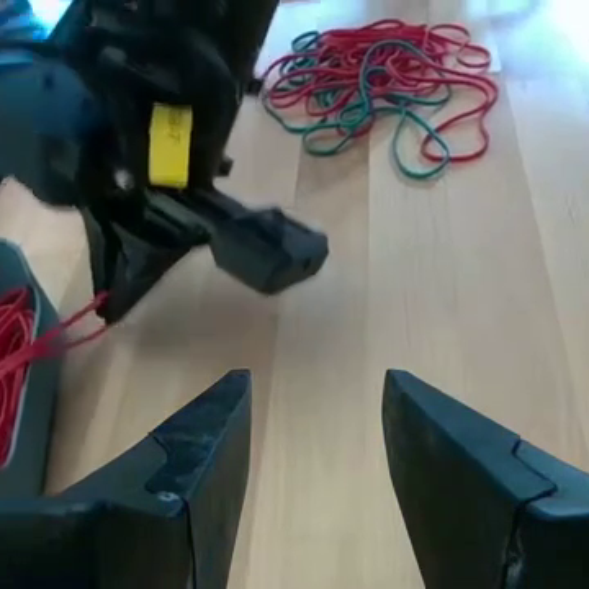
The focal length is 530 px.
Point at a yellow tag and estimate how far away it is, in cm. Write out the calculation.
Location: (172, 116)
Endpoints: (166, 185), (172, 107)
Size in pixels = sqrt((172 - 166)^2 + (185 - 107)^2) = 78 px
Real size: about 3.0 cm
Depth = focal length * real size / size in pixels = 530 * 3.0 / 78 = 20.4 cm
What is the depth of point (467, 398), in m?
0.25
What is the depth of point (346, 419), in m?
0.25
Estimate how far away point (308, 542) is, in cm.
22.4
